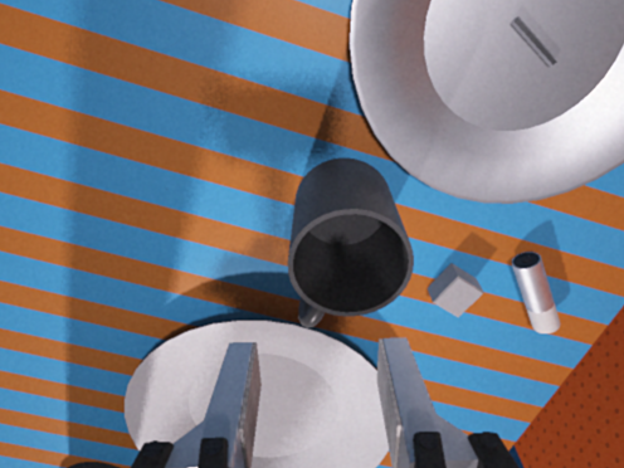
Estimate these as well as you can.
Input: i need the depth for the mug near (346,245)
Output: Estimated at 332 mm.
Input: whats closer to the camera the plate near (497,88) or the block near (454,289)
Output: The plate.
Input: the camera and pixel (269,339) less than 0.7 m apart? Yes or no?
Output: yes
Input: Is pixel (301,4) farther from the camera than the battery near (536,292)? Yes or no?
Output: no
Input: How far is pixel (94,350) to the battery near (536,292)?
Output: Around 379 mm, point to point.
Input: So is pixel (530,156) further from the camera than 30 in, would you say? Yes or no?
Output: no
